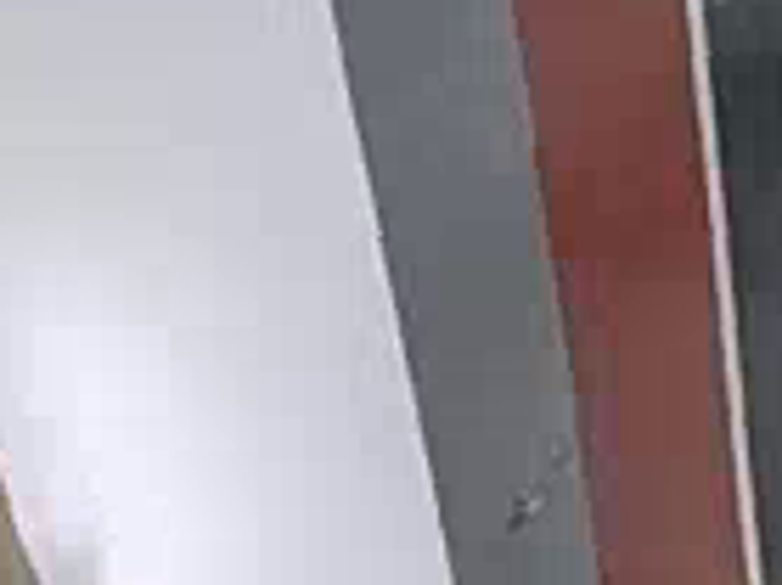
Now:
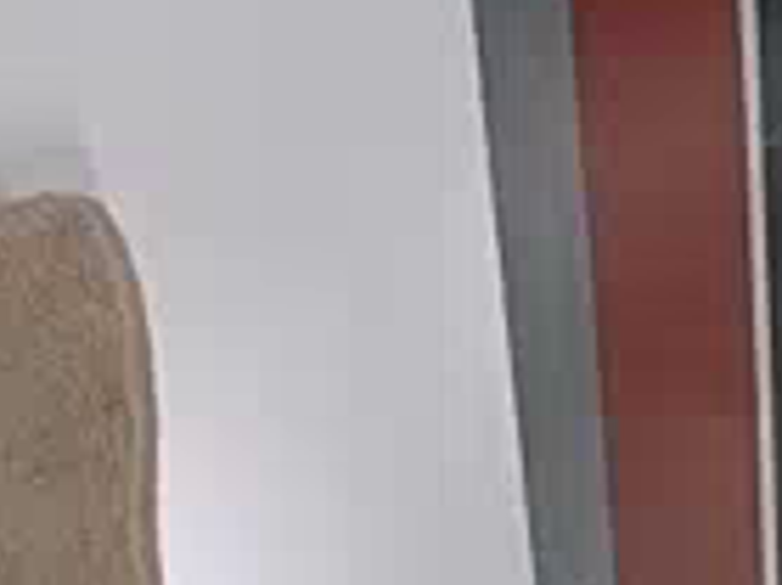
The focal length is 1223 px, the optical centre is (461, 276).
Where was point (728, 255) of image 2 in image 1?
[675, 123]
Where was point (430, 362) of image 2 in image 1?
[251, 111]
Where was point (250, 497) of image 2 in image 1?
[47, 230]
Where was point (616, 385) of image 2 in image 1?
[567, 257]
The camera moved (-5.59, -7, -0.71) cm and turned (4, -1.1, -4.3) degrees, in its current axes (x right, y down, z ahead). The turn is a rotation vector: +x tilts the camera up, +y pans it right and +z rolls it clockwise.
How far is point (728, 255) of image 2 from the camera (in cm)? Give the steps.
In image 1: (675, 123)
Lens distortion: small
With the camera's turn undone = (675, 123) rotated by (-4, 1.1, 4.3) degrees = (706, 226)
Shift in y = 226 − 255 = -29 px
Pixels from centre = 226 − 276 = -50 px
Depth = (focal length × move down − pixels from centre × move ahead) / shift = (1223 × (-7) − (-50) × (-0.71)) / (-29) = (-8561 − 35.5) / (-29) = -8596.5 / (-29) = 296.4 cm
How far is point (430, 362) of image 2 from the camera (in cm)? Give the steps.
In image 1: (251, 111)
Lens distortion: small
With the camera's turn undone = (251, 111) rotated by (-4, 1.1, 4.3) degrees = (286, 183)
Shift in y = 183 − 362 = -179 px
Pixels from centre = 183 − 276 = -93 px
Depth = (focal length × move down − pixels from centre × move ahead) / shift = (1223 × (-7) − (-93) × (-0.71)) / (-179) = (-8561 − 66.03) / (-179) = -8627.03 / (-179) = 48.2 cm
